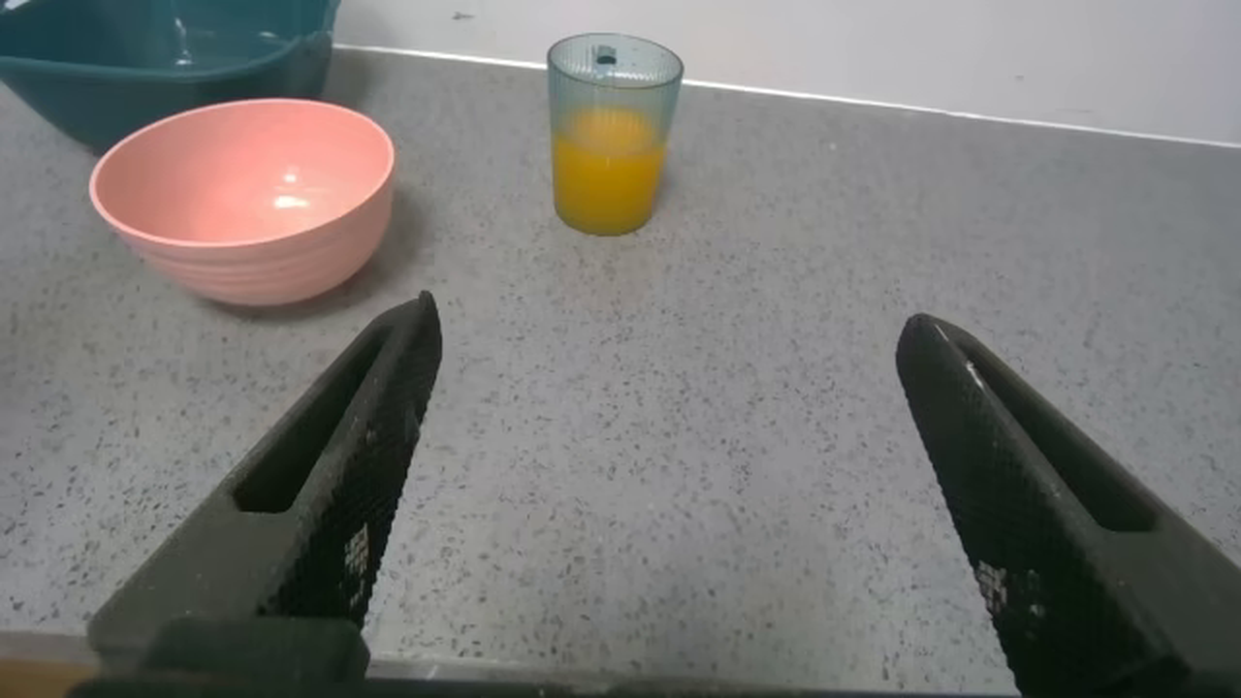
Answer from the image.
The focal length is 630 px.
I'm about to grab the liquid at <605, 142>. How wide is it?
roughly 0.070 metres

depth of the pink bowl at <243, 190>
It's roughly 0.393 metres from the lens.

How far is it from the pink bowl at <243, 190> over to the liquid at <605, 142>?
approx 0.230 metres

